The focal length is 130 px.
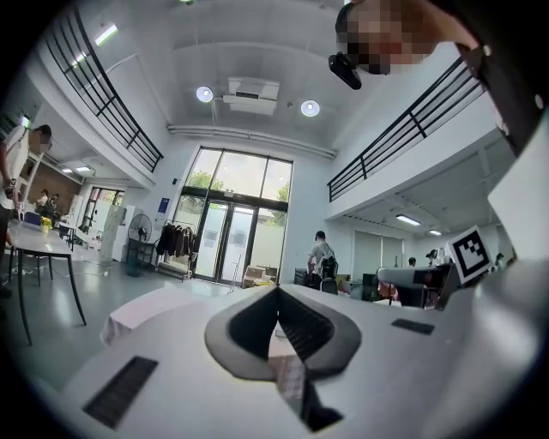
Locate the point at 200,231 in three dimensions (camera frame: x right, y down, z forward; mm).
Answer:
(-2267, 351, 3590)

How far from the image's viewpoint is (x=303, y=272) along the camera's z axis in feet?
9.18

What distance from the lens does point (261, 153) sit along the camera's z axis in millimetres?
4427

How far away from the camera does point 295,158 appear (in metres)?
4.39

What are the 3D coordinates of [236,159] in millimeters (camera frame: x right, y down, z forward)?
(-1405, -2161, 4327)

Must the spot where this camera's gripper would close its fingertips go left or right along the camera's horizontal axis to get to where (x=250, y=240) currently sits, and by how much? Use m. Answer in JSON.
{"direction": "left", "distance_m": 0.727}

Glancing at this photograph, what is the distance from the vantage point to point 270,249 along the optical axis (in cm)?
379.8

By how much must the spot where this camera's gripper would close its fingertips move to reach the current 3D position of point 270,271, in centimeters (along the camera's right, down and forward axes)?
(-14.3, 147.2, 352.6)

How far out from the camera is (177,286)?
2.37m

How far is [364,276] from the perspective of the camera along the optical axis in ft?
11.86

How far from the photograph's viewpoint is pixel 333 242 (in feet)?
12.70

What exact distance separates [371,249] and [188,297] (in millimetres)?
5369

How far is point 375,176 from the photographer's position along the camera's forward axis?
7.268 feet

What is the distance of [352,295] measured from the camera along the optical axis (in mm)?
2971

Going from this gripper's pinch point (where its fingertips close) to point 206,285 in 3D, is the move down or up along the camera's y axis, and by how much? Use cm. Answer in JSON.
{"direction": "down", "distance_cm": 170.5}

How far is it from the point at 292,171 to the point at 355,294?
442.1cm

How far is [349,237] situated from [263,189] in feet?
10.83

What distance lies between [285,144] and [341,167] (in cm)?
204.4

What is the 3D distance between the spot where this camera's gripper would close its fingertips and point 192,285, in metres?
3.75

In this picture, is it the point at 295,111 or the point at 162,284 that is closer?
the point at 162,284

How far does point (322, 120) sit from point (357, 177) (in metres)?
2.65

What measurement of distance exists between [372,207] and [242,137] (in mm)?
4648

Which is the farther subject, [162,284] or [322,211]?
[322,211]

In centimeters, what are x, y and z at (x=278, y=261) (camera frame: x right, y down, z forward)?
(9.3, 126.8, 374.1)
